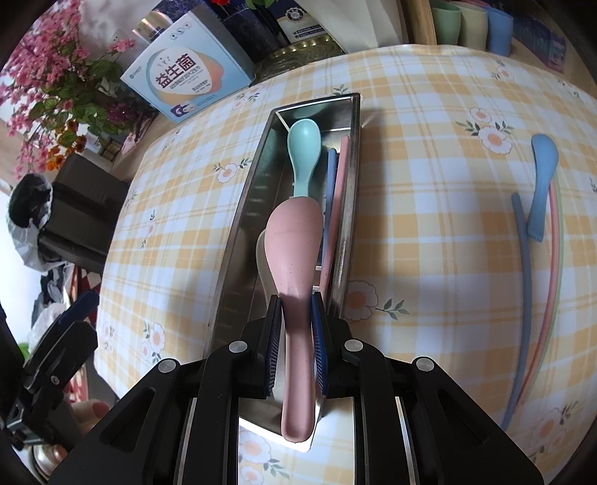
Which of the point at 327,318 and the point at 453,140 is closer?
the point at 327,318

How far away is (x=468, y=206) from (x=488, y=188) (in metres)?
0.031

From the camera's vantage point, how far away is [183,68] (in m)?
0.349

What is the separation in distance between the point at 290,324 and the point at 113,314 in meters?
0.396

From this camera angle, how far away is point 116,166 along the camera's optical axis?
2.530ft

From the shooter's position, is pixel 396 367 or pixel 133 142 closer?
pixel 396 367

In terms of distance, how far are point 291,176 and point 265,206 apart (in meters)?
0.045

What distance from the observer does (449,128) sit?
0.168 meters

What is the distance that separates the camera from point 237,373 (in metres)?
0.068

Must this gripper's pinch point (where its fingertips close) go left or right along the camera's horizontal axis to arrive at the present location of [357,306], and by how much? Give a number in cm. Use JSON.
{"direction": "right", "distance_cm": 4.4}

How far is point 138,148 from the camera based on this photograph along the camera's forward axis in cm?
65.6

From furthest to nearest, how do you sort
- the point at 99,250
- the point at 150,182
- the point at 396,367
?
the point at 99,250
the point at 150,182
the point at 396,367

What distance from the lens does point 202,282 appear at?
0.231 meters

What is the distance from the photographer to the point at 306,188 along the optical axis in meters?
0.189

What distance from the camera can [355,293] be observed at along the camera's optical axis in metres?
0.163

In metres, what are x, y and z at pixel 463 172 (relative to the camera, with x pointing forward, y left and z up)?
(0.152, -0.145, 0.065)

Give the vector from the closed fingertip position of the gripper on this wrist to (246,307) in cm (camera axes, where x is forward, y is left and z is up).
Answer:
(5.8, 4.2, -1.4)

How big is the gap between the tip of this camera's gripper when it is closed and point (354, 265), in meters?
0.065

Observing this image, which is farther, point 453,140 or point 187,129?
point 187,129

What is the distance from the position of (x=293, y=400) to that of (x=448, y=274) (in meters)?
0.131

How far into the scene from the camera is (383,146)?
0.193 meters

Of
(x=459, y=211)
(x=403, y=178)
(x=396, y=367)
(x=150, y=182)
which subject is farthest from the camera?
(x=150, y=182)

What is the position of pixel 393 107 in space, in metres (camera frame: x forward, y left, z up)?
(0.204, -0.109, 0.155)

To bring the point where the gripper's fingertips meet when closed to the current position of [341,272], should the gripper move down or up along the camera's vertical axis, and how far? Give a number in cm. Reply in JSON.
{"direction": "up", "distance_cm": 2.2}

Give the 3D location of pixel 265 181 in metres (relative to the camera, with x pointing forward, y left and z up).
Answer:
(0.209, 0.027, 0.062)

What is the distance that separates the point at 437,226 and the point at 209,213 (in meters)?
0.240

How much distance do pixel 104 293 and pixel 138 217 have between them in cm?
18.5
